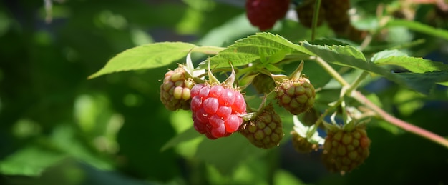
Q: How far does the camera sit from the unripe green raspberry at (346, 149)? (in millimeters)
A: The estimated depth of the unripe green raspberry at (346, 149) from the camera is 324 mm.
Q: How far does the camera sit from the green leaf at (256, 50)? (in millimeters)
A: The estimated depth of the green leaf at (256, 50) from the camera is 299 mm.
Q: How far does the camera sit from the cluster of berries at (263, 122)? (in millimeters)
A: The estimated depth of the cluster of berries at (263, 122) from the camera is 296 mm.
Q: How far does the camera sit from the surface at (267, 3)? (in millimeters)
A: The estimated depth of the surface at (267, 3) from the camera is 367 mm.
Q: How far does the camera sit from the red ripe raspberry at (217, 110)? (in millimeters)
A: The estimated depth of the red ripe raspberry at (217, 110) from the camera is 284 mm.
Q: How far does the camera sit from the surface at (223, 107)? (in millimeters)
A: The estimated depth of the surface at (223, 107) from the camera is 286 mm.
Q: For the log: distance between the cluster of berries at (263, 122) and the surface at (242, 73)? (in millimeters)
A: From the cluster of berries at (263, 122) to the surface at (242, 73) it is 26 mm.
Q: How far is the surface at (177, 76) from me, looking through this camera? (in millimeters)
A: The picture puts the surface at (177, 76) at a depth of 303 mm.
